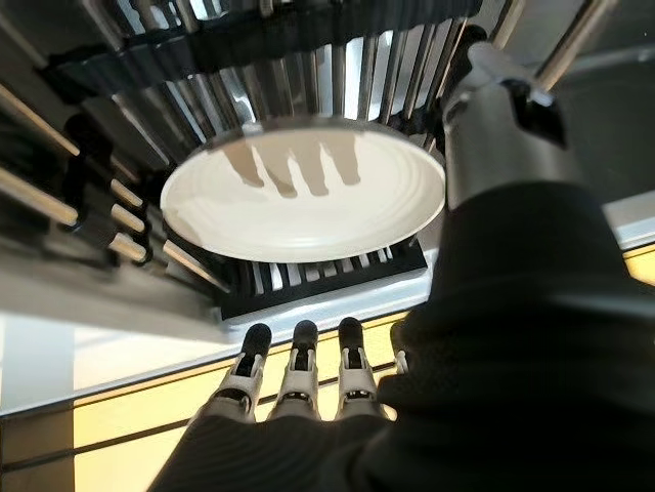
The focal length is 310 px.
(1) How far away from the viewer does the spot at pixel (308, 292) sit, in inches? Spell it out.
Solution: Twelve inches
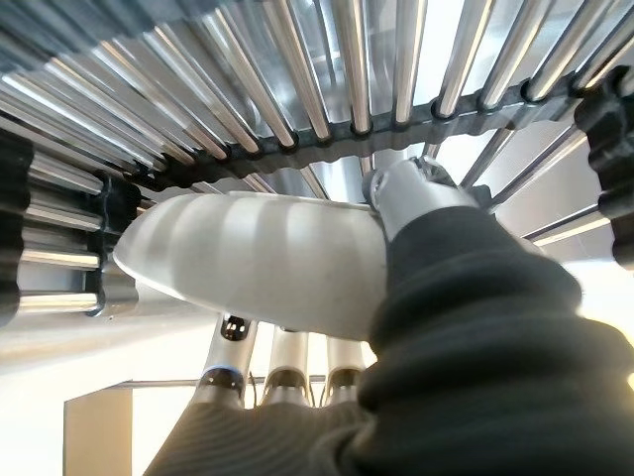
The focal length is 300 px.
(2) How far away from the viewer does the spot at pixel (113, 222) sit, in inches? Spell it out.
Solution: Five inches
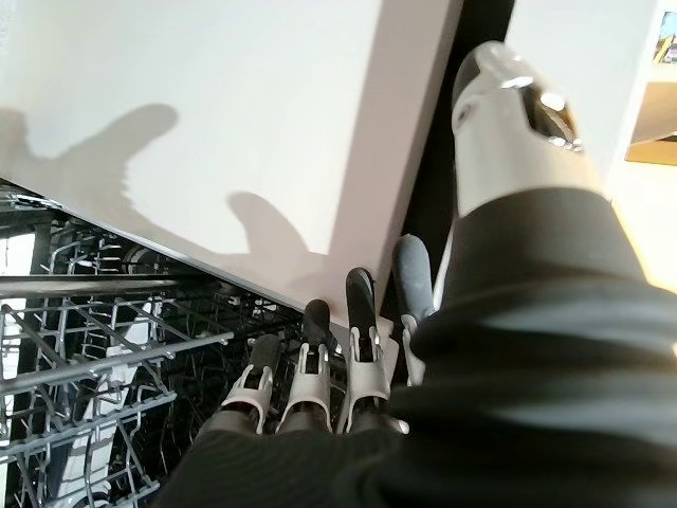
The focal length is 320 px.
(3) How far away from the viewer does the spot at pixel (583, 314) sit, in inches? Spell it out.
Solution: Two inches
